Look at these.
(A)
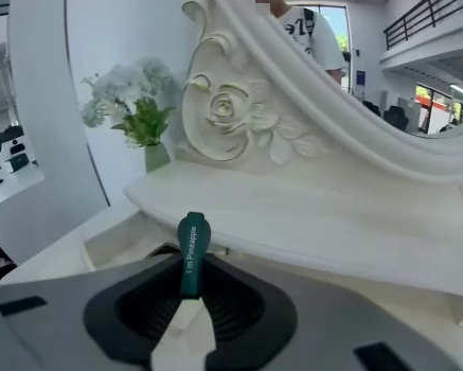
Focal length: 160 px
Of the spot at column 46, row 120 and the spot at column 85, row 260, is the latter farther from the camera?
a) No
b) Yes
a
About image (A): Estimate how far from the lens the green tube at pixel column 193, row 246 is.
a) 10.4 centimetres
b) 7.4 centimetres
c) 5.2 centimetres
a
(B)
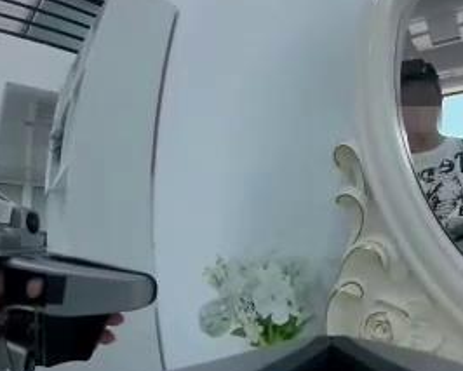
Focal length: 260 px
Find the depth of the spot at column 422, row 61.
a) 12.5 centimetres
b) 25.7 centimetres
b
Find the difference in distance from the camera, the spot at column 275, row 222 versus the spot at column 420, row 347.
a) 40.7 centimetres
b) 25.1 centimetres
b
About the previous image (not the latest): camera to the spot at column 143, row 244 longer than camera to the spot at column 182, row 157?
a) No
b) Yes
a
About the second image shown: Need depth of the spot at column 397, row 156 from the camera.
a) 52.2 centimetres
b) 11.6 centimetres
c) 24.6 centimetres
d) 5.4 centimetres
c
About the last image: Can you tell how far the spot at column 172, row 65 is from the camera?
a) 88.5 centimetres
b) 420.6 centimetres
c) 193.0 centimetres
a
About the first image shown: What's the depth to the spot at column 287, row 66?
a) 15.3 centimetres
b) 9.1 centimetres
a
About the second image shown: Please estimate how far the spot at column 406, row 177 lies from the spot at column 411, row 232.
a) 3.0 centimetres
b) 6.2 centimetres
b
